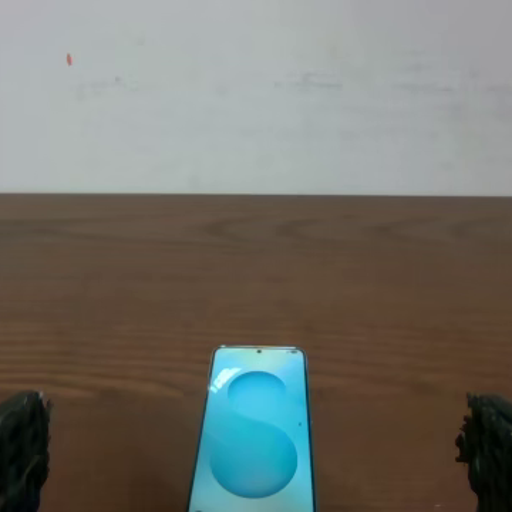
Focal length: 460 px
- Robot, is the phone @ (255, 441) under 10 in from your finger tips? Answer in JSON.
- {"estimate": true}
